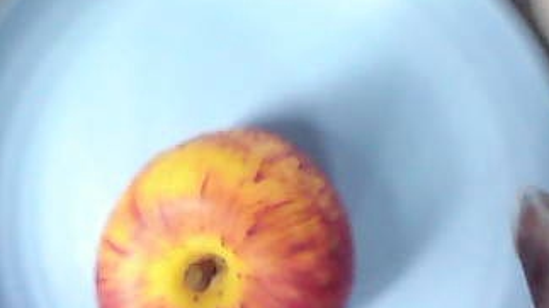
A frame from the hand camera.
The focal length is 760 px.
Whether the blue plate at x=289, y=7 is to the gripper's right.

Yes

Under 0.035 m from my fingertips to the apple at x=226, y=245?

No

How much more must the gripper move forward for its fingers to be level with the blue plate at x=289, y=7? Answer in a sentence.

Ignoring sideways offset, the blue plate at x=289, y=7 is ahead of the fingertips along the gripper's axis by 126 mm.

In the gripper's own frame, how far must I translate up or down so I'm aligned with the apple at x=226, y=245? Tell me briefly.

It's 31 mm down.

